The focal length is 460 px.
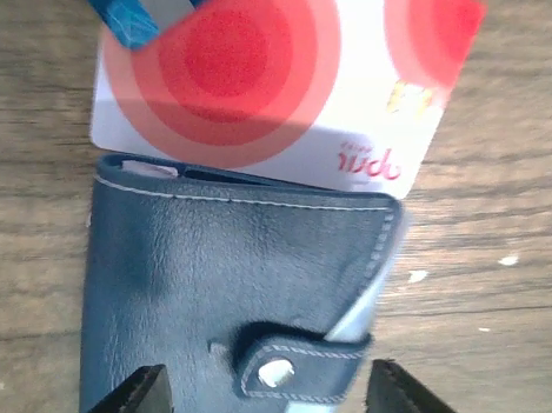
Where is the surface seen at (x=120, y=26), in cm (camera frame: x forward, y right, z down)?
(9.7, -3.3, -3.8)

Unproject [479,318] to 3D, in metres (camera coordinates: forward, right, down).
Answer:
(0.166, 0.074, 0.040)

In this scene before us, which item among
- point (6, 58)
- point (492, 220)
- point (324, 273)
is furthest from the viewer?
point (492, 220)

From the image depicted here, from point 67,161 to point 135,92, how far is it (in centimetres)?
2.4

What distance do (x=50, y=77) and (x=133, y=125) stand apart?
0.066 feet

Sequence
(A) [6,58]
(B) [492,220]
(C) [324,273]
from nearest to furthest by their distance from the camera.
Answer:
(A) [6,58], (C) [324,273], (B) [492,220]

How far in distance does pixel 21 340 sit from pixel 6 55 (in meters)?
0.080

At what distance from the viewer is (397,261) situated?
14.5 cm

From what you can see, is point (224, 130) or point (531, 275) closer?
point (224, 130)

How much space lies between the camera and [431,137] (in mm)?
127

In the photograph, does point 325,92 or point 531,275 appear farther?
point 531,275

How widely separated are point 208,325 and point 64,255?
4.3 cm

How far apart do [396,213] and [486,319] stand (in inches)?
3.11

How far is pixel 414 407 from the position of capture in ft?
0.229

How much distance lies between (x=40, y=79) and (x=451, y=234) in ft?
0.397

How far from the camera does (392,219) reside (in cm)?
11.7

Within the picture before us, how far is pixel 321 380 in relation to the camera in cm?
13.2

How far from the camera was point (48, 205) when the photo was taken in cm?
11.3

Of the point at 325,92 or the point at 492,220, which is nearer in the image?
the point at 325,92

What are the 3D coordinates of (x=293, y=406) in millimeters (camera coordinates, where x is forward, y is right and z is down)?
(134, 5, 59)

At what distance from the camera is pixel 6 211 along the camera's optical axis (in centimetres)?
11.2

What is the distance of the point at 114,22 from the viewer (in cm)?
9.7

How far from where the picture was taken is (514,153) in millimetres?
136
